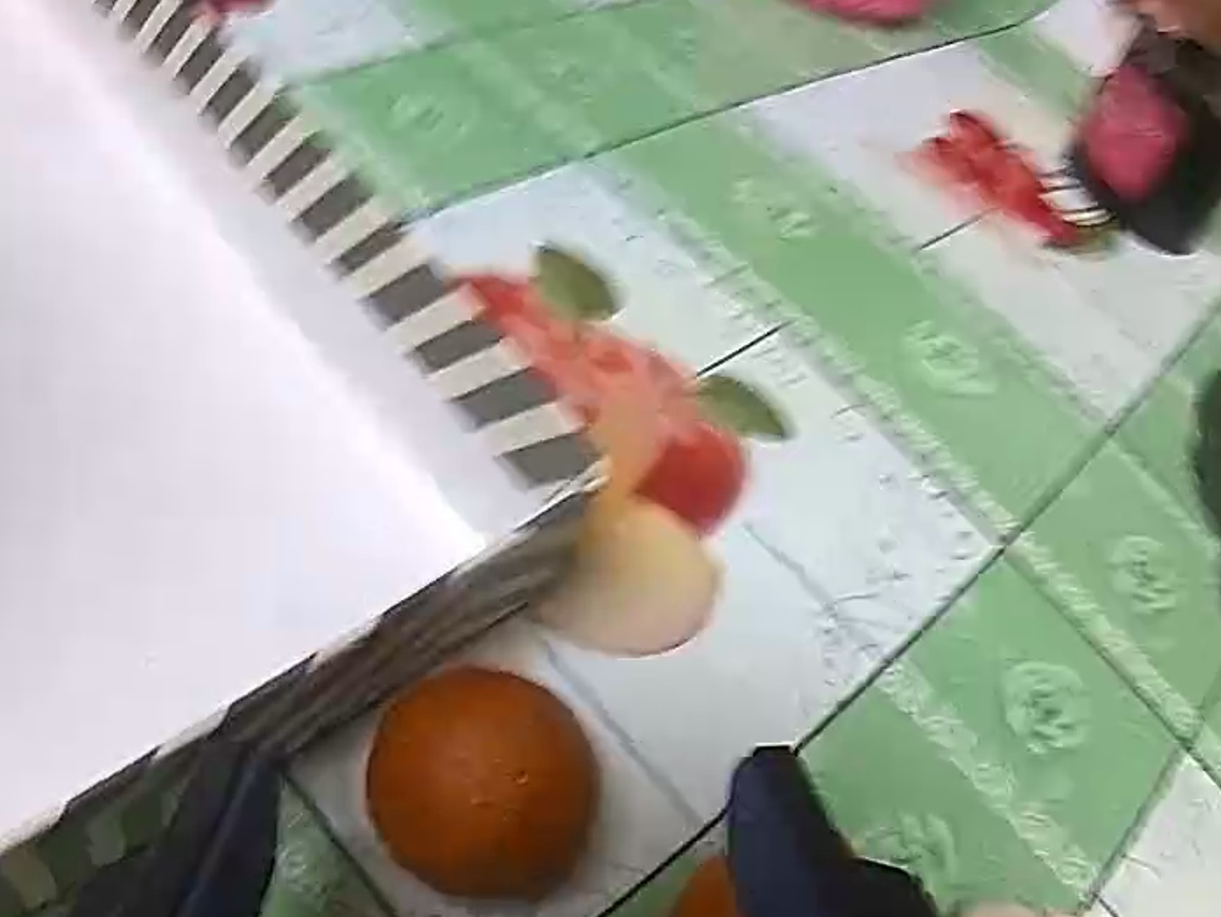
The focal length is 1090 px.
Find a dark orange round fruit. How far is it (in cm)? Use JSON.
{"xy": [475, 775], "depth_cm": 13.6}
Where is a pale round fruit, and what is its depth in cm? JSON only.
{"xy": [643, 585], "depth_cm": 18.6}
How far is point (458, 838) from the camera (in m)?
0.14
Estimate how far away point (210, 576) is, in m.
0.17
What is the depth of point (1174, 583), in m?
0.21
